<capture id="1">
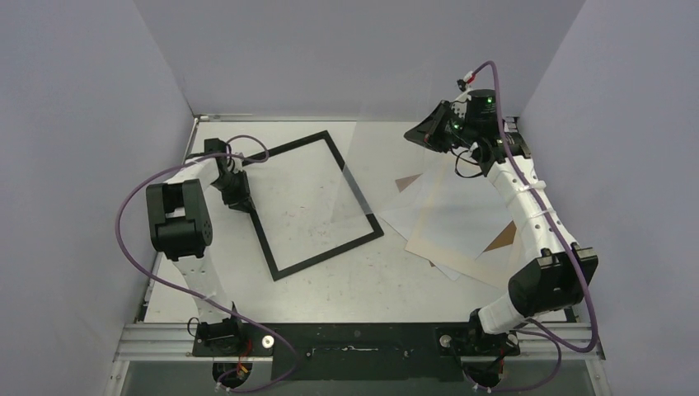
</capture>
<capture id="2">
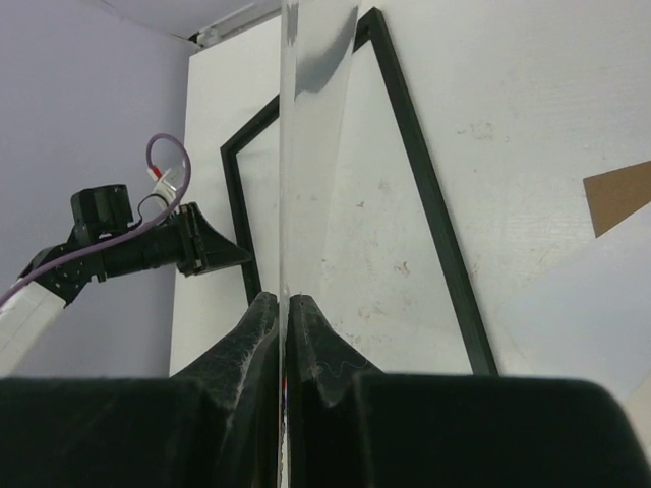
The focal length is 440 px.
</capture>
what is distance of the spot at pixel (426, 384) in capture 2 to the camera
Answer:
Estimated at 3.3 centimeters.
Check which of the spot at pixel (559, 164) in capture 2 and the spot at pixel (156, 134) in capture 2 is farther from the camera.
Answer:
It's the spot at pixel (156, 134) in capture 2.
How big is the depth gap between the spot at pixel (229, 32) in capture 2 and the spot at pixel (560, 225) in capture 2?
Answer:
By about 38.9 centimeters.
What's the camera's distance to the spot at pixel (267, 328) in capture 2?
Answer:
Around 10.3 centimeters.
